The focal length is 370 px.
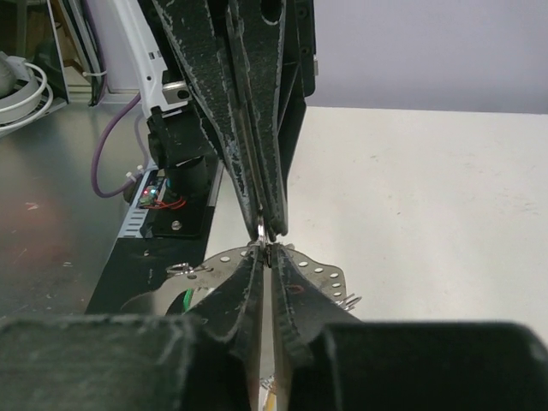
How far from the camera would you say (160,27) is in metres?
0.172

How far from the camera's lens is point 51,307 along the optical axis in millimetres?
431

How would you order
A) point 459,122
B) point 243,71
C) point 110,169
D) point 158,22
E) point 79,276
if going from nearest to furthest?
point 243,71 → point 158,22 → point 79,276 → point 110,169 → point 459,122

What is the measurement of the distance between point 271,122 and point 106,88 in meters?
0.766

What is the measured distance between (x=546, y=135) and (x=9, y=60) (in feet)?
3.374

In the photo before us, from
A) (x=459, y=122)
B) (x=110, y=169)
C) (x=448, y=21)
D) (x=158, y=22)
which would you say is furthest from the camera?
(x=459, y=122)

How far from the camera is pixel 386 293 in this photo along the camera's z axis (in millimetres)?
450

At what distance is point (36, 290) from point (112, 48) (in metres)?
0.506

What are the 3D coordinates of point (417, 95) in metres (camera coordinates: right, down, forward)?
(0.297, -0.228, 0.766)

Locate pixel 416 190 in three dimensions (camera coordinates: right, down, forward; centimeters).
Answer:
(22.3, -2.4, 57.9)

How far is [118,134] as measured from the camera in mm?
685

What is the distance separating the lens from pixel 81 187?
58.0 cm

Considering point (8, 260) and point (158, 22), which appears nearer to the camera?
point (158, 22)

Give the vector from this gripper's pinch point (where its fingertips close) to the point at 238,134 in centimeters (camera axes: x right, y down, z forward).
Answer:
(-1.0, -4.4, -2.0)

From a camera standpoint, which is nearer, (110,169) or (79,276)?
(79,276)

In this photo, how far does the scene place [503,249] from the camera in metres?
0.498

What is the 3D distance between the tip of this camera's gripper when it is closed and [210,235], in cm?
37.4

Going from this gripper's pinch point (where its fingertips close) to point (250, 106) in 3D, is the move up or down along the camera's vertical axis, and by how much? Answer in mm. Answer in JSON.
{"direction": "up", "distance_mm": 53}

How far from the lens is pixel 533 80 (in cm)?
72.6

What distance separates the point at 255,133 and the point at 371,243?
1.336ft

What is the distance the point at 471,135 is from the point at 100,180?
2.163 ft

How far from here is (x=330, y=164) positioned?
2.043 ft

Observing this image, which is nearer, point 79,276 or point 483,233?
point 79,276

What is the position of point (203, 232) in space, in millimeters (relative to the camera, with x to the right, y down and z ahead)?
(-99, 38, 516)

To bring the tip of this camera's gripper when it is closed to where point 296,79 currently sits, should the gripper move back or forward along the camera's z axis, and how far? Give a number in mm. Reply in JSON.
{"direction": "forward", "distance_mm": 27}

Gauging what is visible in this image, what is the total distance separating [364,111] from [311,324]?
72.3 cm

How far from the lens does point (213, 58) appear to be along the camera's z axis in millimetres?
127
